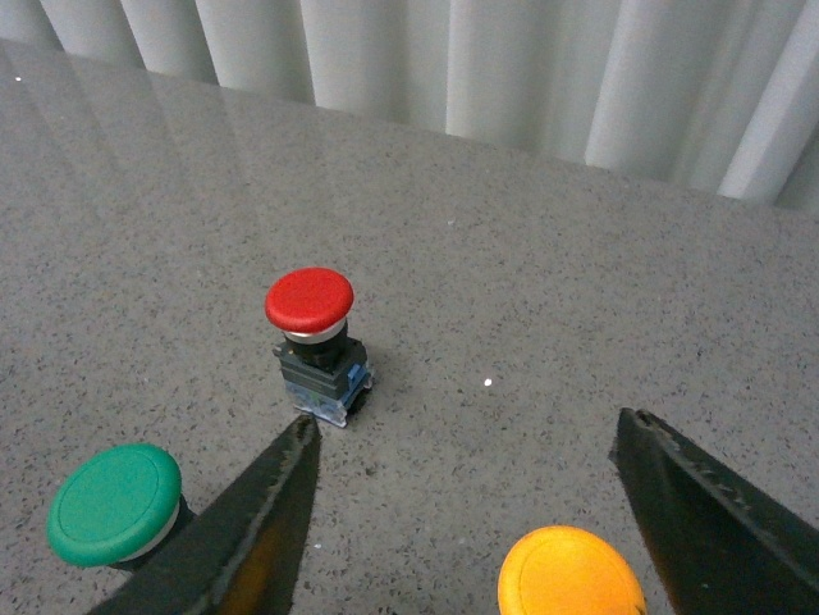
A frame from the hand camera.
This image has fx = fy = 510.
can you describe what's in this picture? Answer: three round-topped push buttons, one red, one green and one orange, sit on a speckled grey surface with a pale curtain-like backdrop behind and dark gripper fingers in front.
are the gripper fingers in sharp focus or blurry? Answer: a bit blurry
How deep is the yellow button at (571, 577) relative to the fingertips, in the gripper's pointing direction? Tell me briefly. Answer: 0.009 m from the fingertips.
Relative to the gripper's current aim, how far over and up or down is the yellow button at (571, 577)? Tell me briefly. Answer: The move is 0.037 m to the right and 0.064 m down.
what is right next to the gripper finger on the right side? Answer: the orange button is next to it, on its left.
